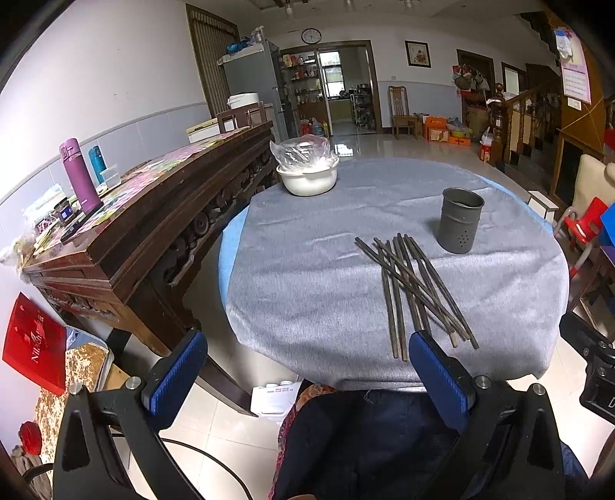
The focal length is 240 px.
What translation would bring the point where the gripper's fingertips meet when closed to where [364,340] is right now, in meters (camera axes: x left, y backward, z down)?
(-0.068, -0.128, 0.053)

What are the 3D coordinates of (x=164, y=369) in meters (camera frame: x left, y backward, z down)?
(0.053, -0.071, 0.039)

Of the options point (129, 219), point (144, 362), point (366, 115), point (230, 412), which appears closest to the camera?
point (129, 219)

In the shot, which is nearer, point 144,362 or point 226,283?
point 226,283

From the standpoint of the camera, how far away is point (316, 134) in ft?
12.152

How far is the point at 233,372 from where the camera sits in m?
0.879

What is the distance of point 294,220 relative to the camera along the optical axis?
20.49 inches

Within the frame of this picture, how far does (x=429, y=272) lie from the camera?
329mm

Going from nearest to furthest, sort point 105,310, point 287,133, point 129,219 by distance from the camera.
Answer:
point 129,219, point 105,310, point 287,133

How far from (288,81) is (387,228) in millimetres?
3738

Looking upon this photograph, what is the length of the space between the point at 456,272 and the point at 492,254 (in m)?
0.103

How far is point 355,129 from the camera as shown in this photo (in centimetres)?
414.3

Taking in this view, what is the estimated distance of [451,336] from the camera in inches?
9.37

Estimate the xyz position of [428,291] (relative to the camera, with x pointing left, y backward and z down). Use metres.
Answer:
(-0.165, -0.288, 0.036)

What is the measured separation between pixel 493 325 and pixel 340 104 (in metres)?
5.014

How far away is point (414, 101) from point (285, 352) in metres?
4.819

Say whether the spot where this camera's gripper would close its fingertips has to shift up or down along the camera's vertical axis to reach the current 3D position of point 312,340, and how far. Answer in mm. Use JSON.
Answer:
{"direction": "down", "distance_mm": 55}

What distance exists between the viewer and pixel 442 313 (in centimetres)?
25.9

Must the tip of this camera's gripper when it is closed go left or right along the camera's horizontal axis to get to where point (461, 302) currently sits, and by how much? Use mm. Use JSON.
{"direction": "right", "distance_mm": 221}

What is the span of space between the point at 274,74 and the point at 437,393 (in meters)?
3.092

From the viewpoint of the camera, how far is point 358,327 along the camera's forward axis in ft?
0.899

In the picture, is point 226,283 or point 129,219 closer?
point 129,219

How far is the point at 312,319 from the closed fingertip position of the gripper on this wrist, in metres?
0.172

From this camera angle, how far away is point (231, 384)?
0.617 m

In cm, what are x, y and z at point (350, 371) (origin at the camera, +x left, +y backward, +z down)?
(-4.8, -23.2, 11.4)

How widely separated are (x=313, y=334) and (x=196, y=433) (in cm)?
85.6

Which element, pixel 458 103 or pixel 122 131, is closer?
pixel 122 131
